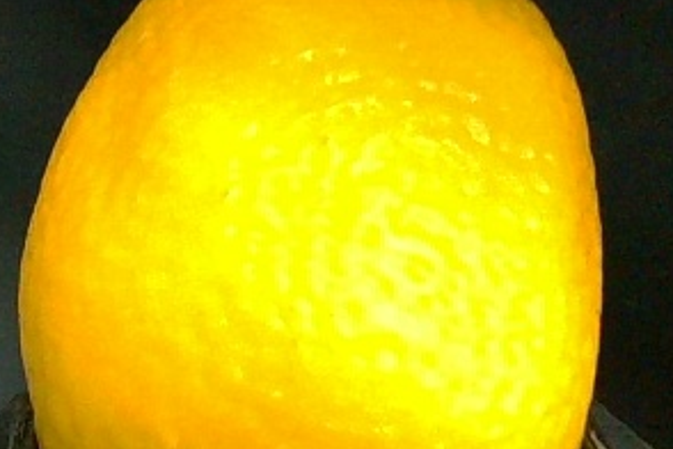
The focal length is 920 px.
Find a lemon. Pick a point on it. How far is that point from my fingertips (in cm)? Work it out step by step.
Where the fingertips would meet: at (291, 429), depth: about 10.0 cm
Lemon: at (314, 262), depth: about 7.3 cm
Ahead = object depth - fingertip depth = 7.3 - 10.0 = -2.7 cm
Right of the fingertips: about 0.0 cm
Down from the fingertips: about -1.9 cm
Total distance = sqrt(ahead^2 + right^2 + down^2) = sqrt((-2.7)^2 + 0.0^2 + (-1.9)^2) = 3.3 cm
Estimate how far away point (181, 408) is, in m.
0.075
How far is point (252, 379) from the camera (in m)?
0.073
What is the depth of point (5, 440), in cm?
8.5
